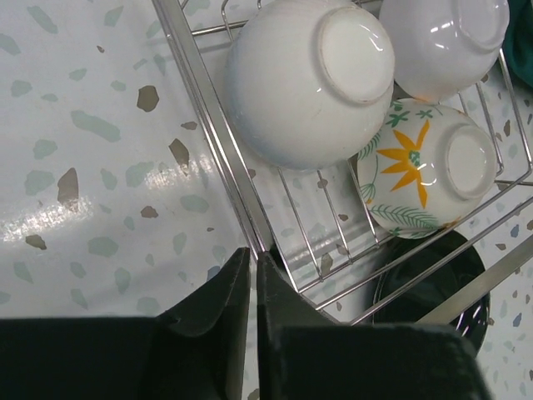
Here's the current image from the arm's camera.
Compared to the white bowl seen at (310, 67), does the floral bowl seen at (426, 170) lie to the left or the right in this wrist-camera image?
right
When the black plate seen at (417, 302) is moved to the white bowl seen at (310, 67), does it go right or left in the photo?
left
